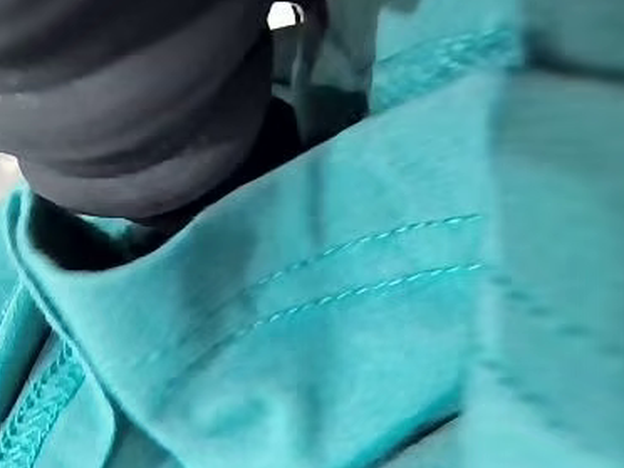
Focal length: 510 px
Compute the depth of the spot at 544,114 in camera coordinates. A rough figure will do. Roughly 0.07 m from the viewpoint.
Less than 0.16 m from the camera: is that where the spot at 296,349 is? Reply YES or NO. YES.
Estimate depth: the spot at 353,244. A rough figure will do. 0.07 m or so.
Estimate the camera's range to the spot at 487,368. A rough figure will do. That's 0.07 m.
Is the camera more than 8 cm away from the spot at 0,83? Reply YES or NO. NO.
